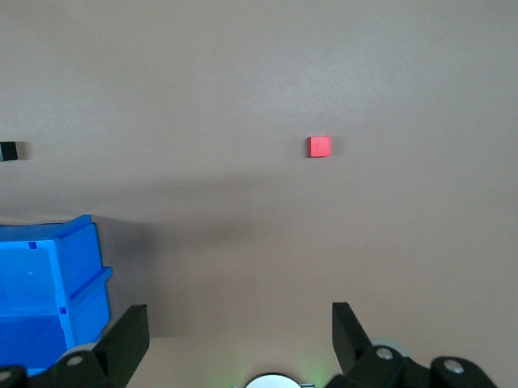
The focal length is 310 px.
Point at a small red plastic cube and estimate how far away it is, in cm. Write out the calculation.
Location: (320, 149)
Endpoints: (308, 146), (331, 146)
Size in the image = 331 - 308 = 23 px
Real size ~ 4.0 cm
Depth = focal length * real size / size in the image = 310 * 4.0 / 23 = 53.9 cm
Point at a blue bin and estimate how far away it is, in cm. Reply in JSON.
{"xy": [73, 288], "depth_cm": 54.5}
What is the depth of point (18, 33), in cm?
56.8
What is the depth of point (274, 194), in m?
0.609
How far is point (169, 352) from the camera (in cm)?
69.7
